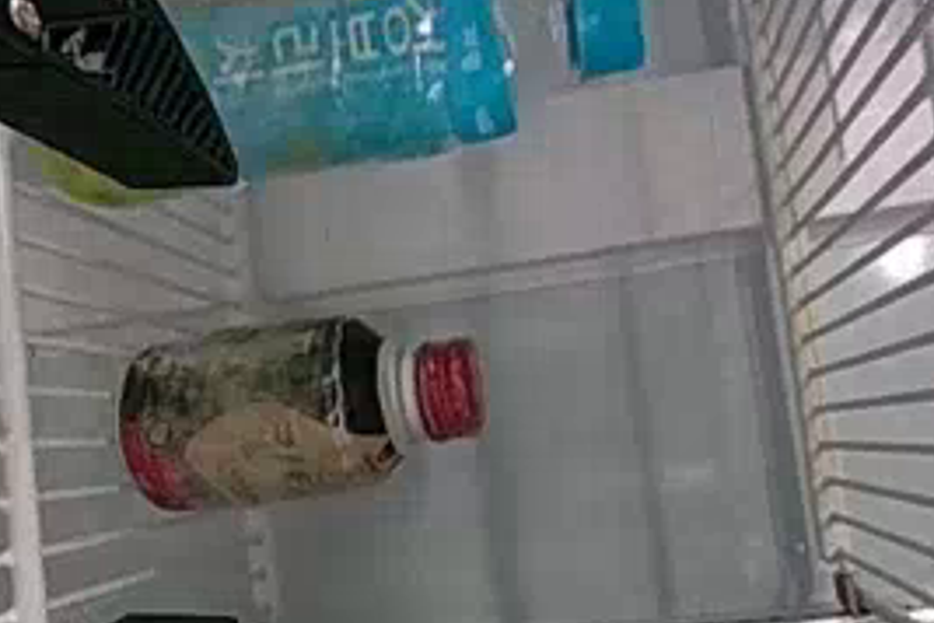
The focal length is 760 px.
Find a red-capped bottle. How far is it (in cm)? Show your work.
Pixel: (278, 411)
Opposite edges: (119, 430), (481, 391)
Size in the image = √((481 − 119)² + (430 − 391)²) = 364 px
Actual size ≈ 12.9 cm
Depth = focal length × actual size / size in the image = 760 × 12.9 / 364 = 26.9 cm
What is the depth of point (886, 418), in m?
0.36
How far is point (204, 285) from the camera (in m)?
0.37
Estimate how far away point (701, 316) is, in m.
0.39
